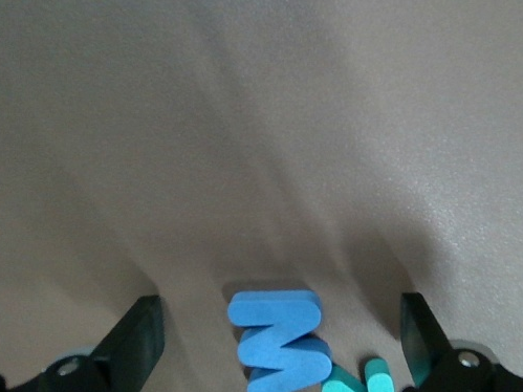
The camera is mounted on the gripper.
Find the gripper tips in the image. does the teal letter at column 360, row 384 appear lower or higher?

lower

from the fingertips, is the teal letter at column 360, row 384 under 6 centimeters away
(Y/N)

Y

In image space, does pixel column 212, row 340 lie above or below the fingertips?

below

